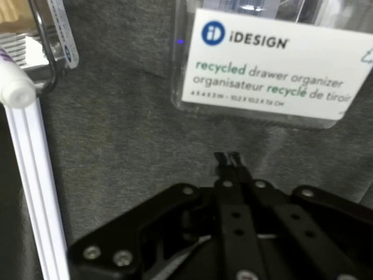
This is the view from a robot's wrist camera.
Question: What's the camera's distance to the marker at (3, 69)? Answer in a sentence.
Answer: The z-distance from the camera to the marker at (3, 69) is 11.7 centimeters.

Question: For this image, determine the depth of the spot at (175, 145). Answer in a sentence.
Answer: Measured from the camera, the spot at (175, 145) is 22.8 centimeters away.

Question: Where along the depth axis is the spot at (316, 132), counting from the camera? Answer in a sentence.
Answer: The z-distance from the camera to the spot at (316, 132) is 22.9 centimeters.

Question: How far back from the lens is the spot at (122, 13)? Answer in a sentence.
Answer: Relative to the camera, the spot at (122, 13) sits at a depth of 20.0 centimeters.

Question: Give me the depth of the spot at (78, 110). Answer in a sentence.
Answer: Measured from the camera, the spot at (78, 110) is 21.6 centimeters away.

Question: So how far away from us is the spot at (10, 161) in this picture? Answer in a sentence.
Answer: In this image, the depth of the spot at (10, 161) is roughly 21.7 centimeters.

